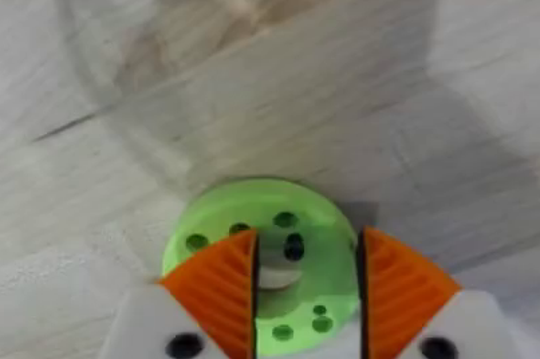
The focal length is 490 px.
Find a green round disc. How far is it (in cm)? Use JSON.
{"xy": [307, 307], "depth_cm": 22.0}
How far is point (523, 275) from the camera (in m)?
0.234
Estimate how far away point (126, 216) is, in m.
0.220
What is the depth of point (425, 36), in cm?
18.0
